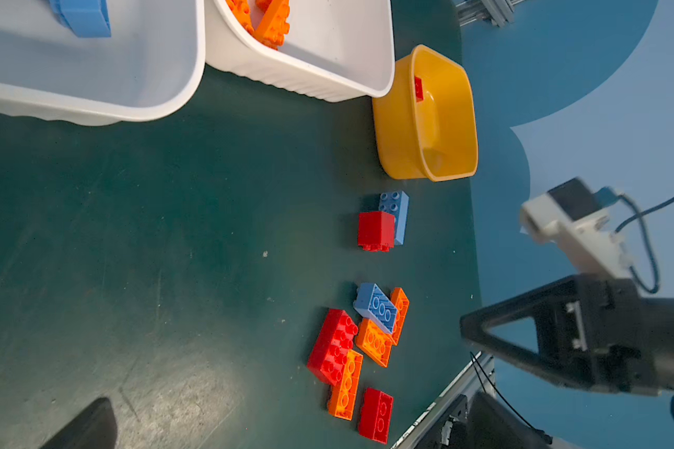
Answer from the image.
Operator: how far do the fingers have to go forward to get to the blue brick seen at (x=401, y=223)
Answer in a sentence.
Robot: Ignoring sideways offset, the blue brick seen at (x=401, y=223) is ahead of the fingertips along the tool axis by 31.5 cm.
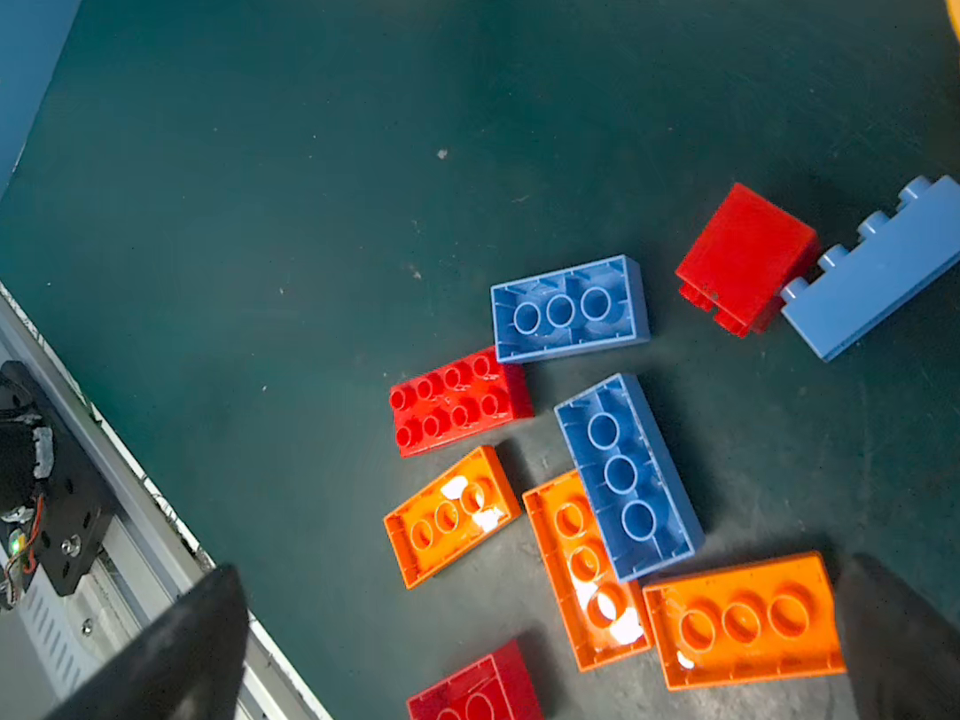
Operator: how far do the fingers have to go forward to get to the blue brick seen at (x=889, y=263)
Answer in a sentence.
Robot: Ignoring sideways offset, the blue brick seen at (x=889, y=263) is ahead of the fingertips along the tool axis by 11.2 cm.
